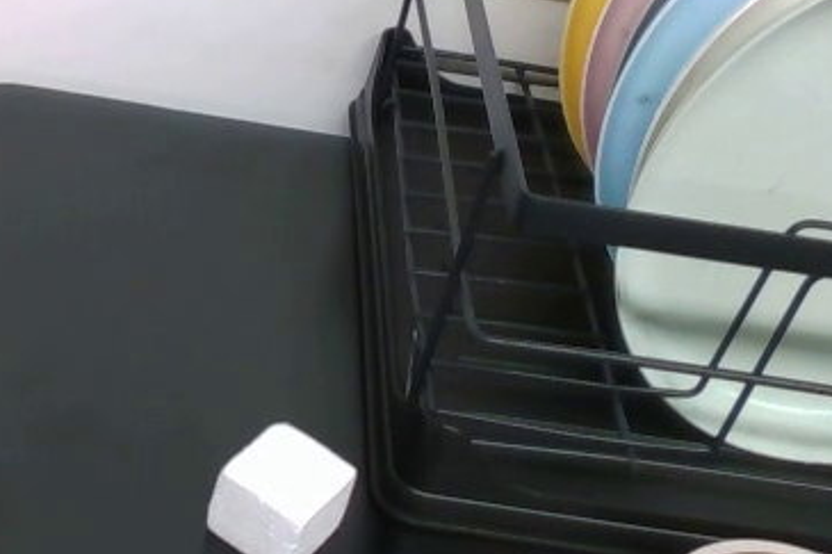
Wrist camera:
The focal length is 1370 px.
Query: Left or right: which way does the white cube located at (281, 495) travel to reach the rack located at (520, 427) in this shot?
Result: Right.
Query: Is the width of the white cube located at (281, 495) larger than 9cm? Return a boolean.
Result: False
